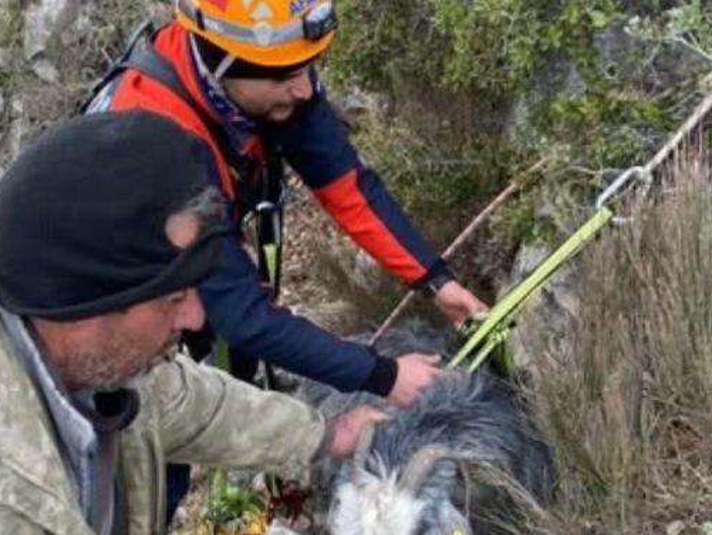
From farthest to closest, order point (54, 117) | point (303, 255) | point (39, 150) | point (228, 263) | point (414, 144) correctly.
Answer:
point (54, 117), point (303, 255), point (414, 144), point (228, 263), point (39, 150)

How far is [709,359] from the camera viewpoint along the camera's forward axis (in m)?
3.79

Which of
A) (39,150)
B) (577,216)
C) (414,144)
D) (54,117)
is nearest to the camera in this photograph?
(39,150)

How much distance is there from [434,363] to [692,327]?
2.53 ft

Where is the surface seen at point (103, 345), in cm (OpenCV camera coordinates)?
(-43, 13, 254)

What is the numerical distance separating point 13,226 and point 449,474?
1.76 metres

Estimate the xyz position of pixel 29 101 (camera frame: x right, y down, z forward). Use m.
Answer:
(-1.95, -0.99, 8.94)

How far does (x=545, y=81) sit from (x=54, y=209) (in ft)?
10.3

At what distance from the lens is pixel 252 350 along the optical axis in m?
4.06

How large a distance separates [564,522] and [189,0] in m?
1.75

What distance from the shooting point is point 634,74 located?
16.1ft

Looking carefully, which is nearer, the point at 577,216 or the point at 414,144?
the point at 577,216

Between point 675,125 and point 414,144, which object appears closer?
point 675,125

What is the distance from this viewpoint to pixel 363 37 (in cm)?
581

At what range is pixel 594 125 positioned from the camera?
4825mm

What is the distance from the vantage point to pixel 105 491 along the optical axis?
9.33ft

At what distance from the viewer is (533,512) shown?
3947mm

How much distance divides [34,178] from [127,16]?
6.36 metres

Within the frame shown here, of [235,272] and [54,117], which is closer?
[235,272]

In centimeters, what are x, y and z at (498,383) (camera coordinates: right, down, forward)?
(41, 33, 431)

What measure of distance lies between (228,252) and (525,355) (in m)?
0.95

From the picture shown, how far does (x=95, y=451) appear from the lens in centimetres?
276

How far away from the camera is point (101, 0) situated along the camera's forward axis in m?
8.82
